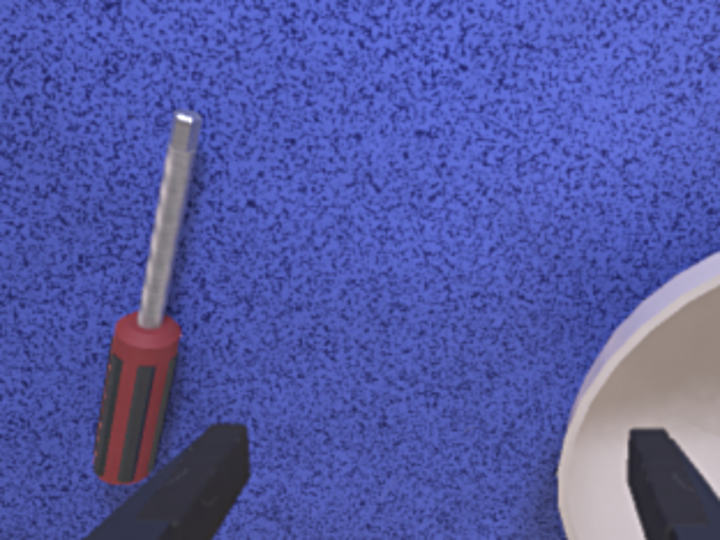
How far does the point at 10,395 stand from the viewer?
0.28 meters

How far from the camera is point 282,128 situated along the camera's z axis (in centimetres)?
22.3

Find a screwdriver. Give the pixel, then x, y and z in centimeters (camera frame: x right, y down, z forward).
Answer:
[146,333], at (-6.3, 1.9, 24.5)

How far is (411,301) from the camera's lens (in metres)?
0.25

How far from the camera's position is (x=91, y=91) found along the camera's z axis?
22.5 centimetres

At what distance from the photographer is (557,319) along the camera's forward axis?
9.68 inches
